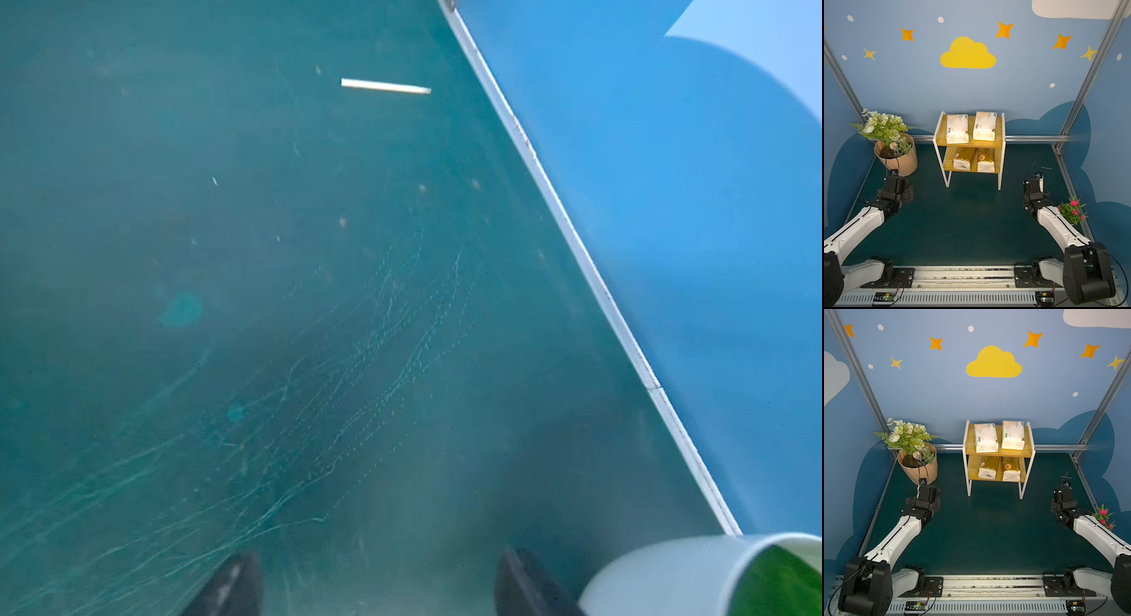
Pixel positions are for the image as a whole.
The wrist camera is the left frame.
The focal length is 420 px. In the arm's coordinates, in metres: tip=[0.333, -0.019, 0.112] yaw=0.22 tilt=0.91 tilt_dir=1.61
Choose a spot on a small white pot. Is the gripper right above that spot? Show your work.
Small white pot: pixel (661, 613)
Where the gripper would land: (322, 568)
Offset right in the image ≈ 0.110 m
Offset up in the image ≈ -0.010 m
Image right, in the arm's axes = (cos(yaw), sin(yaw)) = (cos(0.22), sin(0.22)) = (0.976, 0.218)
Image up, in the arm's axes = (-sin(yaw), cos(yaw)) = (-0.218, 0.976)
Move = offset right × image right + offset up × image up = 0.110 × (0.976, 0.218) + (-0.010) × (-0.218, 0.976) = (0.110, 0.014) m
New position = tip + move = (0.333, -0.019) + (0.110, 0.014) = (0.443, -0.005) m
Distance to move = √(0.110² + 0.014²) = 0.111 m
Lined up (within 0.02 m)? 0.111 ≥ 0.02, so no
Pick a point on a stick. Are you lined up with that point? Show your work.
Stick: pixel (385, 86)
Where the gripper would land: (322, 568)
Offset right in the image ≈ 0.027 m
Offset up in the image ≈ 0.280 m
Image right, in the arm's axes = (cos(yaw), sin(yaw)) = (cos(0.22), sin(0.22)) = (0.976, 0.218)
Image up, in the arm's axes = (-sin(yaw), cos(yaw)) = (-0.218, 0.976)
Move = offset right × image right + offset up × image up = 0.027 × (0.976, 0.218) + 0.280 × (-0.218, 0.976) = (-0.035, 0.279) m
New position = tip + move = (0.333, -0.019) + (-0.035, 0.279) = (0.298, 0.260) m
Distance to move = √((-0.035)² + 0.279²) = 0.281 m
Lined up (within 0.02 m)? 0.281 ≥ 0.02, so no
